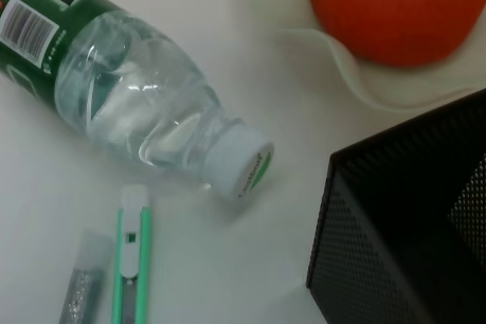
estimated width of the bottle cap - 2.6 centimeters.
camera range to the bottle cap - 27.1 centimeters.
